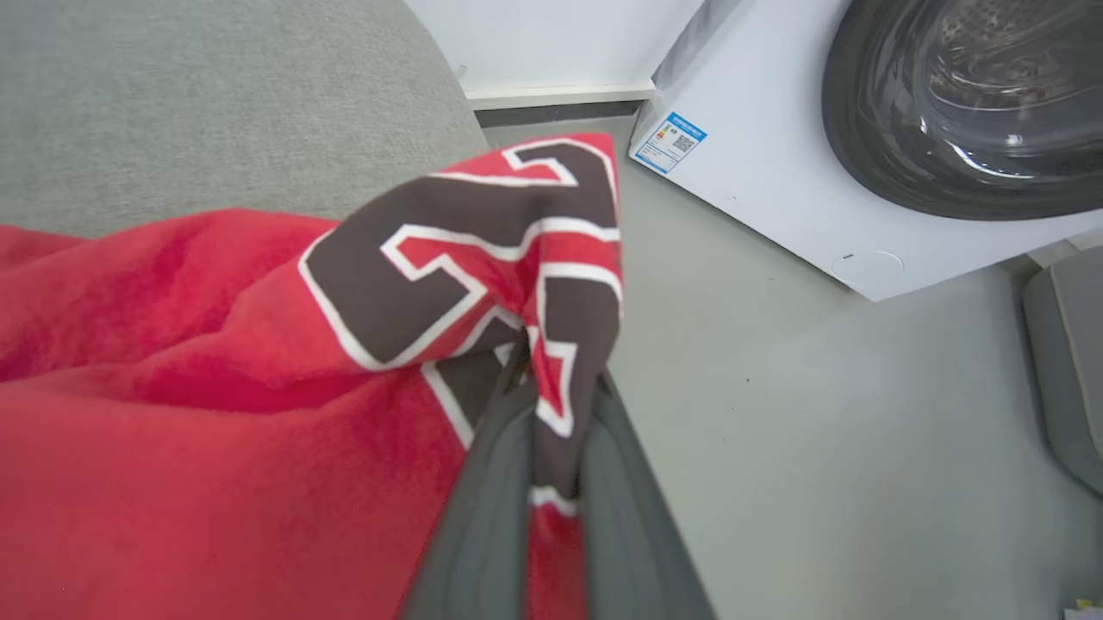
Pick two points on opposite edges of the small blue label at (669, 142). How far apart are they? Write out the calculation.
Physical size ≈ 9.4 cm
Opposite edges: (648, 164), (689, 123)
Apparent size = √((689 − 648)² + (164 − 123)²) = 58 px
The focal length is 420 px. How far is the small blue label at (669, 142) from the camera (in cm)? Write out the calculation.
Depth = focal length × physical size ÷ apparent size = 420 × 9.4 ÷ 58 = 68.1 cm
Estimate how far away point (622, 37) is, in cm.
62.7
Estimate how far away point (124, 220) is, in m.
0.14
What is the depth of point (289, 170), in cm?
17.8
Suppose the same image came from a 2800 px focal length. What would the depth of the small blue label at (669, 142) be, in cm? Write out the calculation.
Depth = focal length × physical size ÷ apparent size = 2800 × 9.4 ÷ 58 = 453.8 cm
